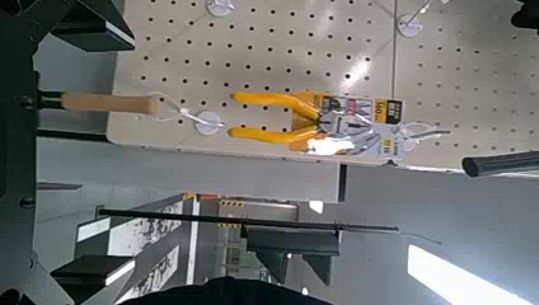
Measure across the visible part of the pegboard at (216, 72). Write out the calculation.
Real span ~ 39.5 cm
Endpoints: (117, 67), (391, 82)
Apparent span = sqrt((391 - 117)**2 + (82 - 67)**2) = 274 px
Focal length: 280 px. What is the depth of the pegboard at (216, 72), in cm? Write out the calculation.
Depth = focal length * real span / apparent span = 280 * 39.5 / 274 = 40.4 cm
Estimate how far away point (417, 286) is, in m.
2.572
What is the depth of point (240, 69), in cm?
39.3
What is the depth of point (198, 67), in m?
0.390
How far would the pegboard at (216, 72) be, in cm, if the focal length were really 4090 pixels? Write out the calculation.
Depth = focal length * real span / apparent span = 4090 * 39.5 / 274 = 589.6 cm
